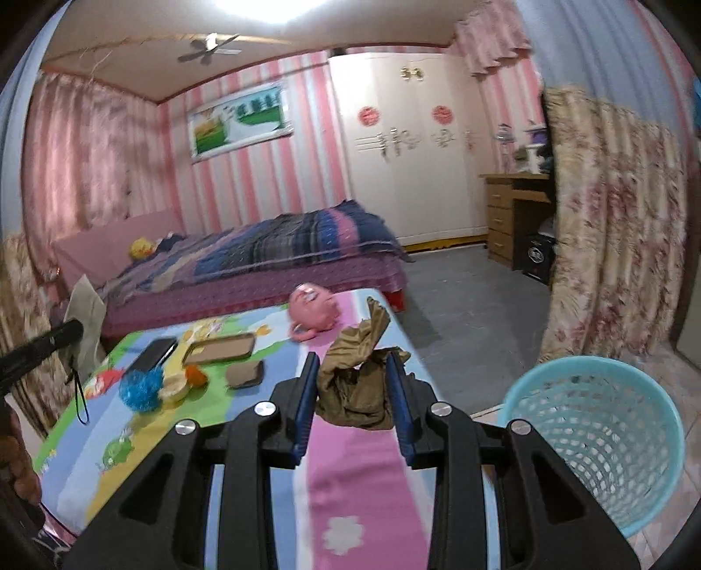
1. how far away is the surface at (538, 341) from the camera in this shot
Options: 1.01 m | 3.40 m | 6.24 m | 1.85 m
1.01 m
2. how far away is the cartoon-print tablecloth located at (359, 490) from the camera in this shot
Options: 0.19 m | 0.04 m | 0.11 m | 0.07 m
0.19 m
3. Compute the depth of the surface at (218, 76) in camera coordinates.
Options: 1.55 m | 3.32 m | 2.27 m
2.27 m
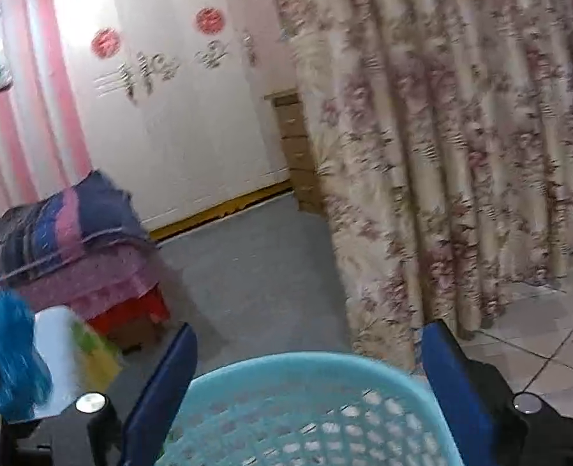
4. how far away is the basket located at (433, 445) from the camera in this shot
Options: 0.22 m | 0.02 m | 0.05 m | 0.10 m
0.22 m
5. how far away is the white wardrobe located at (171, 75) from the camera in this shot
Options: 2.42 m | 10.54 m | 5.05 m
2.42 m
6. Compute the depth of the bed located at (5, 261) in camera coordinates.
Options: 2.03 m | 0.52 m | 0.26 m | 1.03 m
1.03 m
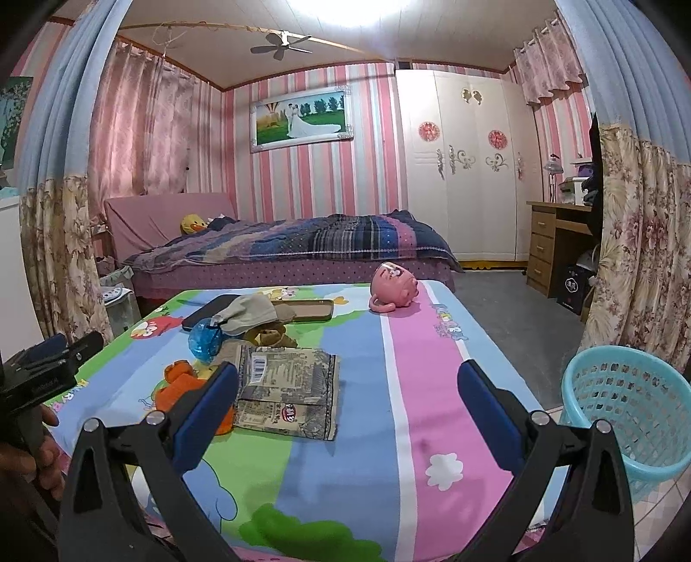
7. how far away is the flat tin located at (311, 309) from the camera in this shot
Options: 0.51 m | 0.31 m
0.51 m
8. how far away is the wrapper located at (287, 389) from the camera in this shot
Options: 0.52 m | 0.24 m | 1.09 m
0.24 m
9. Compute the depth of the surface at (277, 494) in camera coordinates.
Options: 0.16 m | 0.08 m
0.16 m
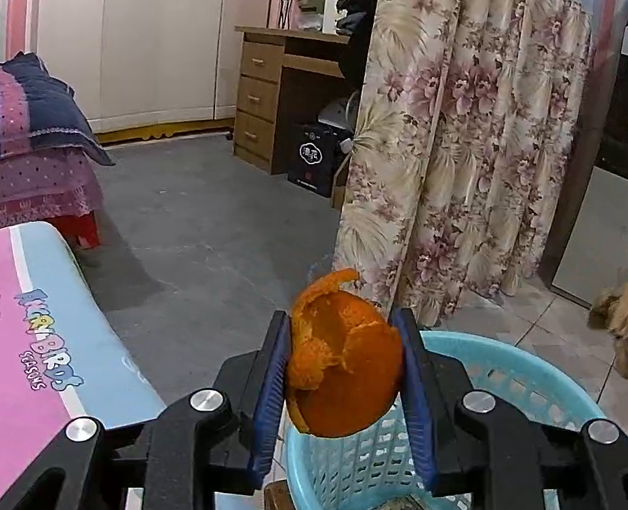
10. how far away is the curled orange peel located at (341, 365) from the camera in this shot
Options: 0.10 m | 0.42 m | 0.20 m
0.10 m
11. how far away is the surface at (581, 322) from the camera in this shot
Options: 1.22 m | 2.09 m | 3.57 m
1.22 m
12. Compute the depth of the surface at (128, 119) in camera coordinates.
Options: 2.28 m | 1.10 m | 0.53 m
2.28 m
